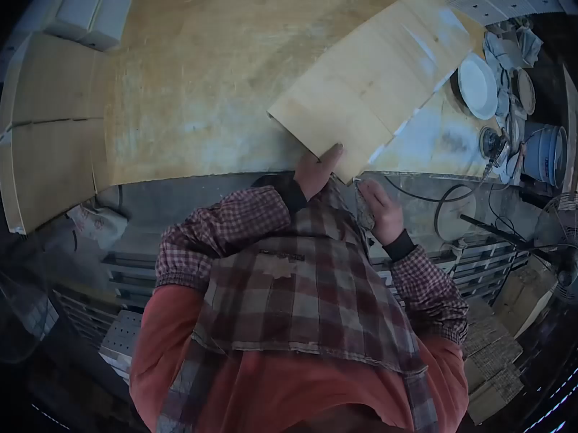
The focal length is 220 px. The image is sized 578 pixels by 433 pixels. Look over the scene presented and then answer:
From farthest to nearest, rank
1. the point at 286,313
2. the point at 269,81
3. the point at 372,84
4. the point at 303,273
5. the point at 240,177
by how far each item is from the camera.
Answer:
the point at 240,177 > the point at 269,81 > the point at 372,84 > the point at 303,273 > the point at 286,313

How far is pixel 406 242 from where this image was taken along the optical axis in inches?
13.93

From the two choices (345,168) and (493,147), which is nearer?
(345,168)

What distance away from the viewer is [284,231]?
364mm

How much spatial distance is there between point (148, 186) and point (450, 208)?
1.95m

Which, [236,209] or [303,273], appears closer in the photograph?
[303,273]

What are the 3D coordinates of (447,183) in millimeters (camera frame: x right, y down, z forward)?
(1028, -212, 1167)

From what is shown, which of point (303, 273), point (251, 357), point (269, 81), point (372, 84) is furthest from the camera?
point (269, 81)

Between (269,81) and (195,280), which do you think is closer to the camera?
(195,280)

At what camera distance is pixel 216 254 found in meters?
0.30

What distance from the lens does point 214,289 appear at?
0.656ft

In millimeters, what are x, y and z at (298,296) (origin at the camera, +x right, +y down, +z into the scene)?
(8, 77, 206)

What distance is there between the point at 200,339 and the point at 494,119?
0.91 metres

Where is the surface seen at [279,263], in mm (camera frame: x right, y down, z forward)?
(-11, 53, 250)

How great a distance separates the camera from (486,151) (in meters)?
0.46

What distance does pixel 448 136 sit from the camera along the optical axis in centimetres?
46.4

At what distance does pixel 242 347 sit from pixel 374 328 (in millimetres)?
131

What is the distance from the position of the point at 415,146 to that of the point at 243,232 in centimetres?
46.1

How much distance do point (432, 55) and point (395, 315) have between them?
0.46m

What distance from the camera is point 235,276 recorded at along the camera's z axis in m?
0.22

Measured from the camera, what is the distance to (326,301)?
21.3 cm

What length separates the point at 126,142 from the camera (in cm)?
42.1

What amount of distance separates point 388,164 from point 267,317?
461mm
